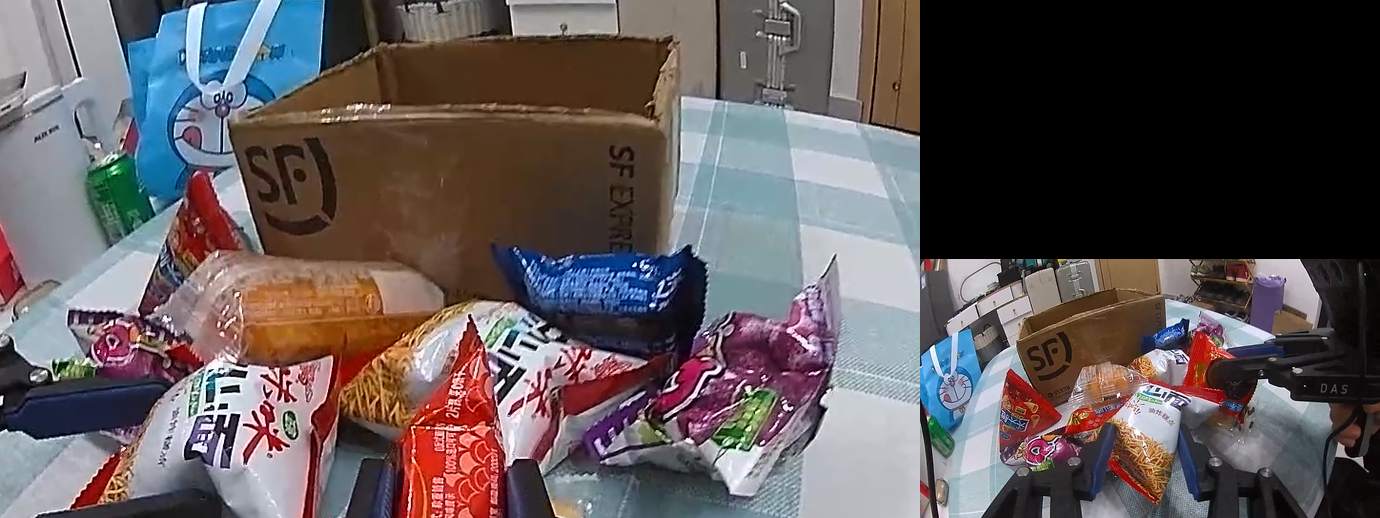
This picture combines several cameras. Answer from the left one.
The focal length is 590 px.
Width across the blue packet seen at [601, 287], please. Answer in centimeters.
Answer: 3.2 cm
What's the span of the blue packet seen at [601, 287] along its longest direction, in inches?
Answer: 2.5 in
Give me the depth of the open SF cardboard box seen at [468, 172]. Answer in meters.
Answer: 0.216 m
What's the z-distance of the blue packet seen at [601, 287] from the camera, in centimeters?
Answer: 18.7 cm
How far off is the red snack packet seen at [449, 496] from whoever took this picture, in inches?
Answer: 4.5 in
